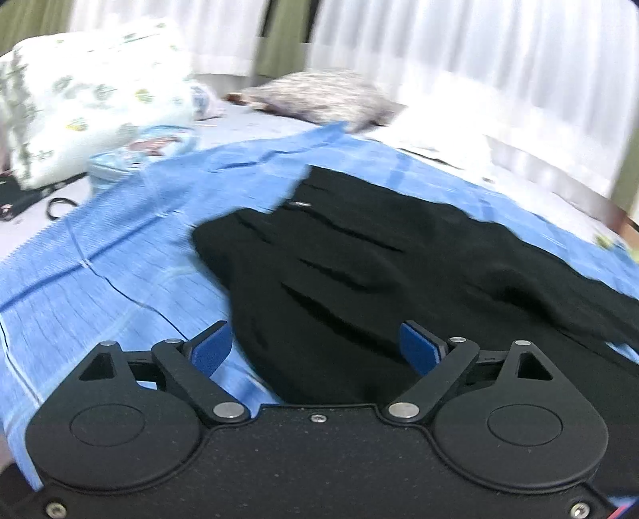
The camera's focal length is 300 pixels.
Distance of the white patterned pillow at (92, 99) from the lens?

Somewhere near 35.8 cm.

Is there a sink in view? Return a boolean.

false

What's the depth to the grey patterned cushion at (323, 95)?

That's 101.8 cm.

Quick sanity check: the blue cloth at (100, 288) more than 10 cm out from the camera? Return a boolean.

true

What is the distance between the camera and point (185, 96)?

Somewhere near 57.7 cm.

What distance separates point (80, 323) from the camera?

Maybe 16.5 cm.

